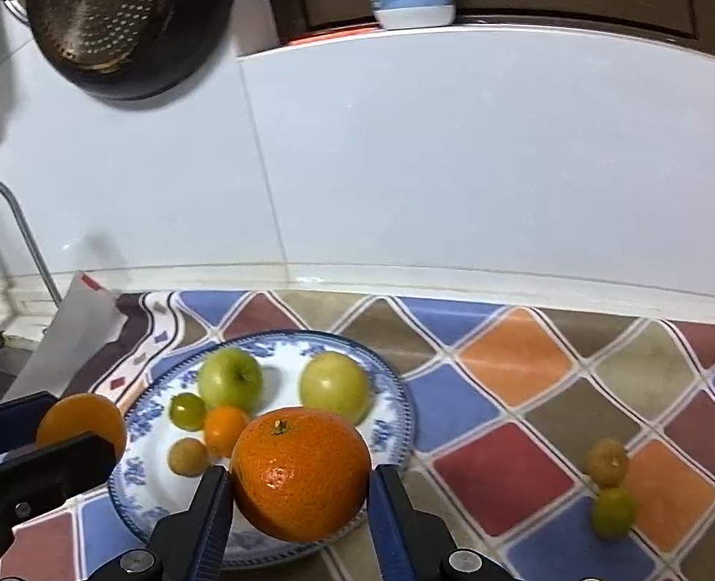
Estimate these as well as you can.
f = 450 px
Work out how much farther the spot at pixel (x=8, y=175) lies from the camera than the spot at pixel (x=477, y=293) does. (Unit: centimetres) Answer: 9.3 cm
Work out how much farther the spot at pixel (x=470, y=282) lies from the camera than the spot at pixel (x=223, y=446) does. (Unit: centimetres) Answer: 8.5 cm
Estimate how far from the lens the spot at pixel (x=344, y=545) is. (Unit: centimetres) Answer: 21.6 cm
